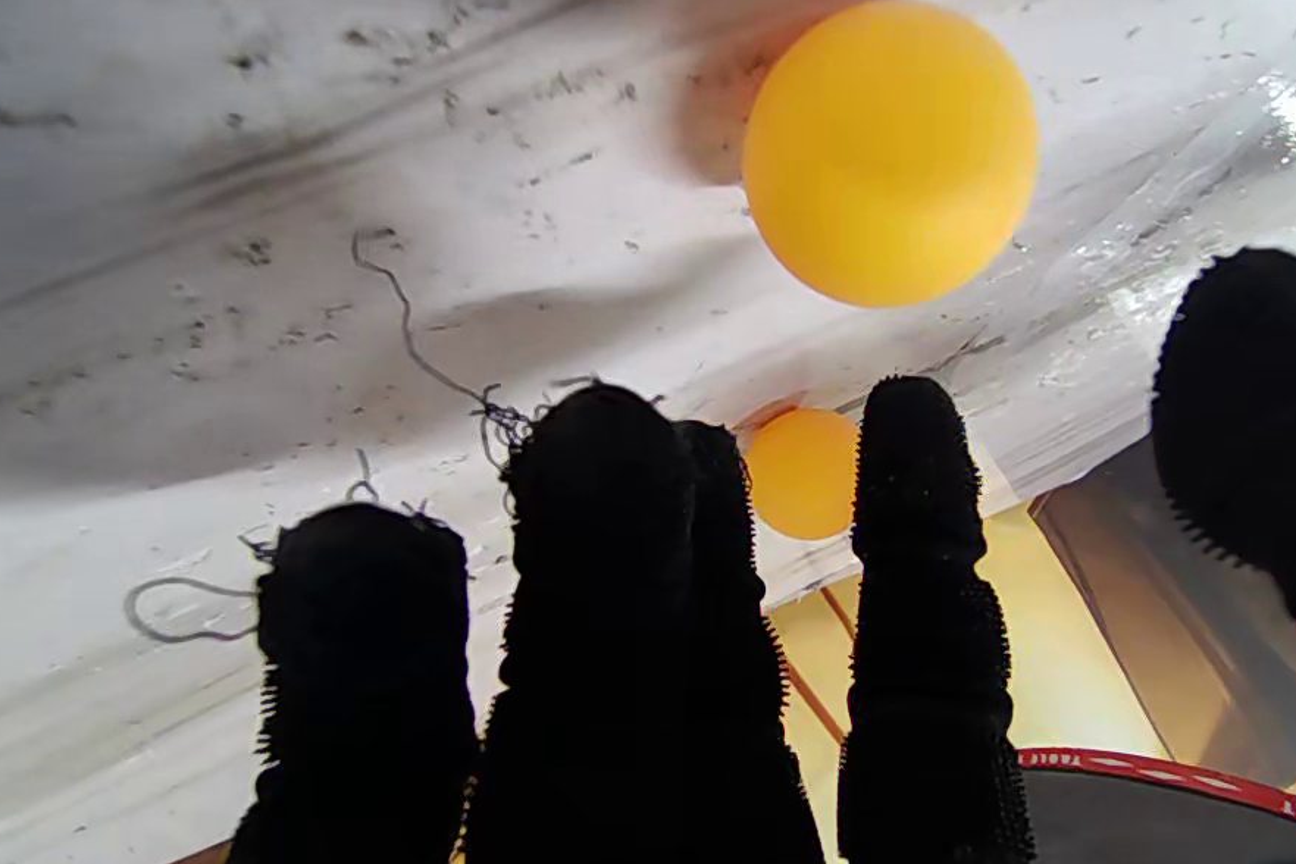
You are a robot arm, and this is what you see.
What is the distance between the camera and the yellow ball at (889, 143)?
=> Estimated at 9.5cm.
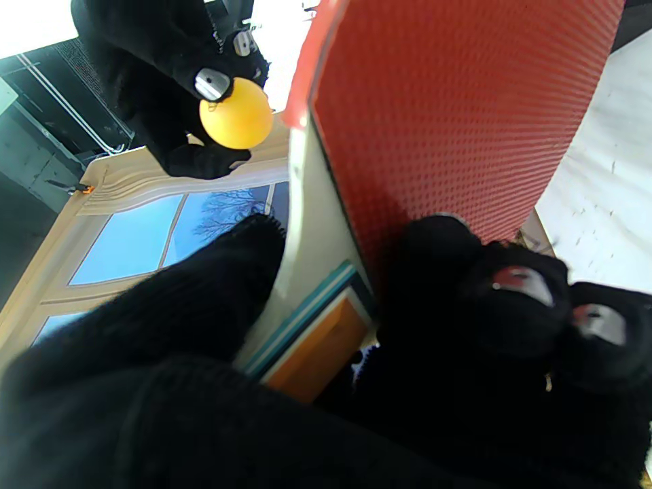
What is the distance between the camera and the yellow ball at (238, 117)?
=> Estimated at 21.5cm.
